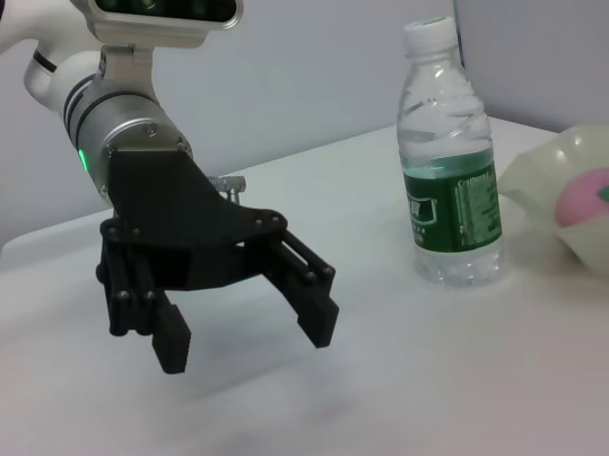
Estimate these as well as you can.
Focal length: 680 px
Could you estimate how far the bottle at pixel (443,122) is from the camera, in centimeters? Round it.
Approximately 43 centimeters
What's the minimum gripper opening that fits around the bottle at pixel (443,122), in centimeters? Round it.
Approximately 6 centimeters
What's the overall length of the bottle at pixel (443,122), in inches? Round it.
Approximately 7 inches
